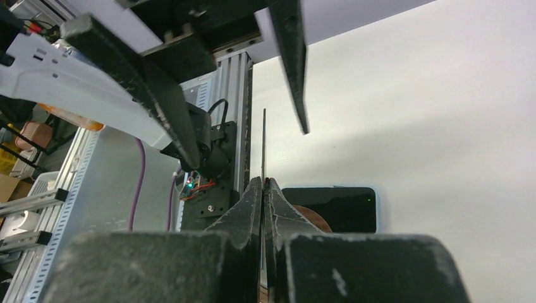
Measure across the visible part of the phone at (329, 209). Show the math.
Actual span ≈ 5.7 cm
Opposite edges: (329, 187), (329, 226)
Span in the image = 226 - 187 = 39 px
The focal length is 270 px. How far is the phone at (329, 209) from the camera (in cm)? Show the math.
Distance = focal length × actual span / span in the image = 270 × 5.7 / 39 = 39.5 cm
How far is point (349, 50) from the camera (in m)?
0.54
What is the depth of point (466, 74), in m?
0.41
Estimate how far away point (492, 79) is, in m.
0.40
